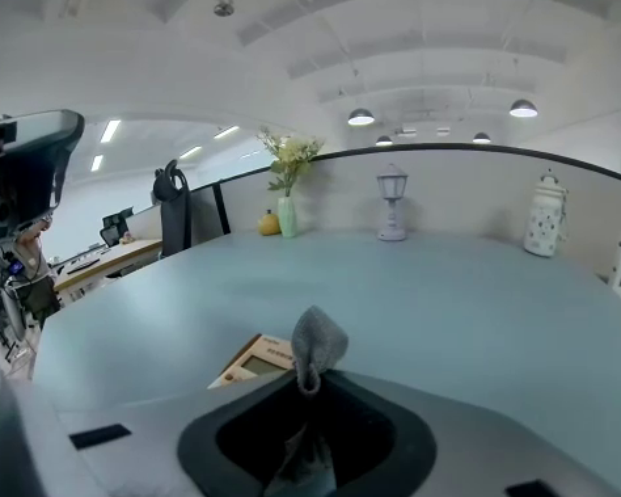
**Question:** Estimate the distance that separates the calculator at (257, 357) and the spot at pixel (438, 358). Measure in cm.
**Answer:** Approximately 16.2 cm

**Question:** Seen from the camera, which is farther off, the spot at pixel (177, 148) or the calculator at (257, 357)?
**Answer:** The spot at pixel (177, 148)

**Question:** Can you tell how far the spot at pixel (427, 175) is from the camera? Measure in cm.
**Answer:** Approximately 49.2 cm

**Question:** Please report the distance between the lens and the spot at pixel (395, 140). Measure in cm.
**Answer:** Approximately 514.7 cm

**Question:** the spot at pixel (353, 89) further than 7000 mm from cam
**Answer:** No

